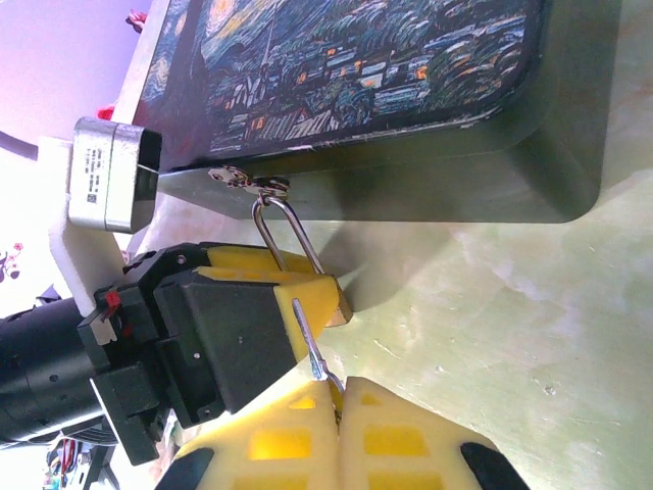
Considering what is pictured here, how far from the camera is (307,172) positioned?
0.483 feet

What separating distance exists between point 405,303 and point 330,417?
0.12m

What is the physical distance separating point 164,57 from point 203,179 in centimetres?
10.6

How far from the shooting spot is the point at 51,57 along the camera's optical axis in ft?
2.00

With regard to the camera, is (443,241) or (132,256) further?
(132,256)

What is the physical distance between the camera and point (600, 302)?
0.13m

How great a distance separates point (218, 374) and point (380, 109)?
4.66 inches

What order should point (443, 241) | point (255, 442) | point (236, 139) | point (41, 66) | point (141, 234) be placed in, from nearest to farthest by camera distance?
point (255, 442) < point (236, 139) < point (443, 241) < point (141, 234) < point (41, 66)

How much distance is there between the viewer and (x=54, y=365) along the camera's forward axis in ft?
0.52

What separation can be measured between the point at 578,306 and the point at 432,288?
0.188ft

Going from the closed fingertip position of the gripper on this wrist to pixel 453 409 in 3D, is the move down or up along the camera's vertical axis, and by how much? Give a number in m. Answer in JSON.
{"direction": "down", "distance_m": 0.029}

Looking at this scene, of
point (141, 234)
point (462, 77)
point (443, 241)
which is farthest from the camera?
point (141, 234)

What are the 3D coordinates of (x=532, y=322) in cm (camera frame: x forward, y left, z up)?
(14.7, -7.6, -2.8)

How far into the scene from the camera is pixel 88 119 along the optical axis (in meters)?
0.15

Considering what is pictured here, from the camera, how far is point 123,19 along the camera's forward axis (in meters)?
0.67

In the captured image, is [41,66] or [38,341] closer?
[38,341]

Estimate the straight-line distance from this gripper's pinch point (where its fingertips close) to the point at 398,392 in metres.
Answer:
0.09

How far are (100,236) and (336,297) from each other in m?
0.10

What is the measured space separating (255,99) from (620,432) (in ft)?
0.56

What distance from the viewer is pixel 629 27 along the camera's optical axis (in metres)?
0.15

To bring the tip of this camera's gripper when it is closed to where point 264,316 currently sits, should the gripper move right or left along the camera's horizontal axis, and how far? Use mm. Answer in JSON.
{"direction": "left", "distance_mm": 28}

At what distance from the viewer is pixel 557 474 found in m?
0.13

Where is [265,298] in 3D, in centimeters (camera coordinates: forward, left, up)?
(16.1, 2.6, -2.1)

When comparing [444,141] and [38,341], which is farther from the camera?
[38,341]

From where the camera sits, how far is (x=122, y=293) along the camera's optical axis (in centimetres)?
14.9

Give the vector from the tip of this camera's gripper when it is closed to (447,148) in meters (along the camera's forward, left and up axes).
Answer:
(0.009, -0.029, 0.061)

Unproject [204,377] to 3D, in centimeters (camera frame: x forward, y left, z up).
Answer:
(16.4, 5.2, -5.4)
